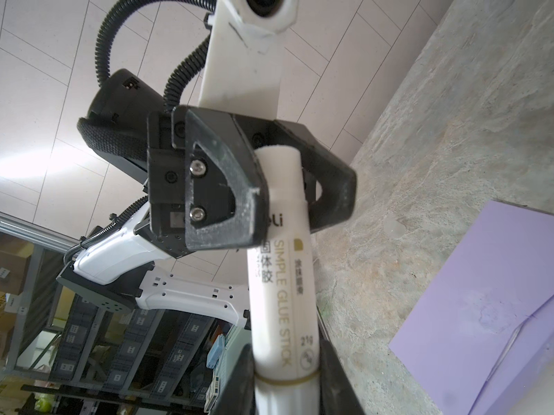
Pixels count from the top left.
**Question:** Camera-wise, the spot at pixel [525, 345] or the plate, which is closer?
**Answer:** plate not visible

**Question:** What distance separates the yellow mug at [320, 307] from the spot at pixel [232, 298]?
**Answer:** not in frame

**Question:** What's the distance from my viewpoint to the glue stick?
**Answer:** ~7.5 centimeters

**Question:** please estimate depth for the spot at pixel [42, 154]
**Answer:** ~60.6 centimeters

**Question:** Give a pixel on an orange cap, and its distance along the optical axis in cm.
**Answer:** not in the image

